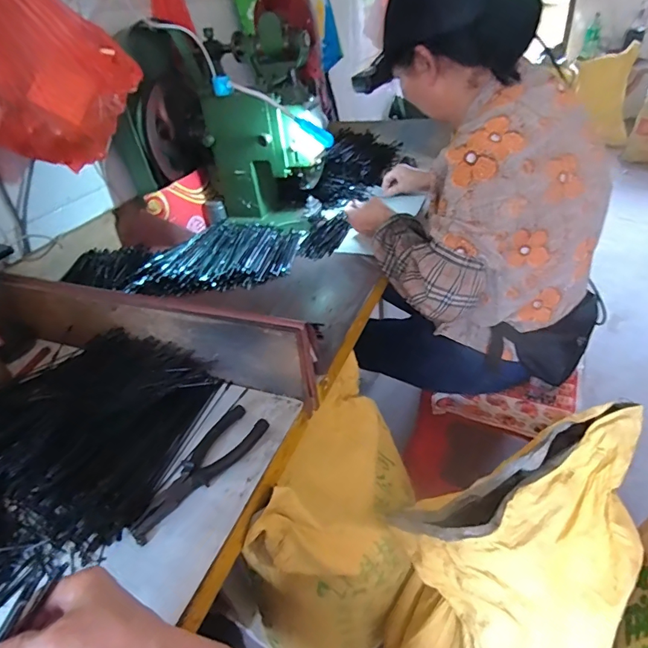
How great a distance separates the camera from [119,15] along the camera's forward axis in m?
0.941

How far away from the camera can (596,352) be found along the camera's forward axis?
6.030 feet

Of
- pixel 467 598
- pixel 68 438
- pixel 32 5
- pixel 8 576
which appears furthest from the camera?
pixel 32 5

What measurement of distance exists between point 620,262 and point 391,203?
1.888 metres

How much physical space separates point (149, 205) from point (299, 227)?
343mm

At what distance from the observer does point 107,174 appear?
99.4 cm

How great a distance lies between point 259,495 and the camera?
49.2 centimetres

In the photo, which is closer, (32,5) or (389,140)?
(32,5)

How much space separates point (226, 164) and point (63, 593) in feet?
2.960

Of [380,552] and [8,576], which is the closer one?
[8,576]

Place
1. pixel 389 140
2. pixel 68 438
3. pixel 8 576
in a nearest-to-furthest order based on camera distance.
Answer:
pixel 8 576, pixel 68 438, pixel 389 140

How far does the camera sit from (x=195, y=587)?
430 millimetres

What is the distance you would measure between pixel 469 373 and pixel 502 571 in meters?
0.360

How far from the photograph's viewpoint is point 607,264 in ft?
7.751

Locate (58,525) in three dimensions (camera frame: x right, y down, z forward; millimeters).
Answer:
(-288, 219, 476)

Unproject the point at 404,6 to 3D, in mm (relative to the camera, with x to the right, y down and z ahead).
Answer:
(124, -489, 675)

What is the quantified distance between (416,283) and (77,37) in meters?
0.698

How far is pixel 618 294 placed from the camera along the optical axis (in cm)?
209.7

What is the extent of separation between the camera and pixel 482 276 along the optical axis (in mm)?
696

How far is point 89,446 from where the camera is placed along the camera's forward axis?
0.509 meters

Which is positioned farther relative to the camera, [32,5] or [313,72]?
[313,72]

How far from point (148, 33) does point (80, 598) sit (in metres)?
1.043

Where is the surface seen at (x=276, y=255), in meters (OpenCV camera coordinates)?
(-0.102, -0.146, 0.932)
